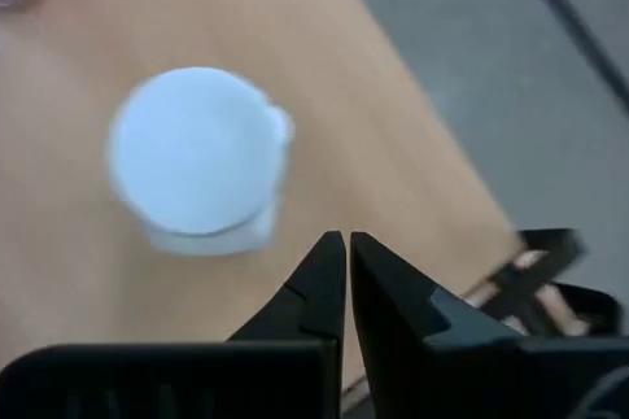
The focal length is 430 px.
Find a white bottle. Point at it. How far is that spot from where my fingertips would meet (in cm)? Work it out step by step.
Where the fingertips would meet: pixel (356, 256), depth ≈ 10.9 cm
White bottle: pixel (199, 165), depth ≈ 9.6 cm
Forward = object depth − fingertip depth = 9.6 − 10.9 = -1.3 cm
Right of the fingertips ≈ -3.7 cm
Down from the fingertips ≈ -2.3 cm
Distance = √(forward² + right² + down²) = √((-1.3)² + (-3.7)² + (-2.3)²) = 4.5 cm
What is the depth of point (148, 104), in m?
0.096
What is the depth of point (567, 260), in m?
0.162
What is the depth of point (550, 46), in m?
1.327
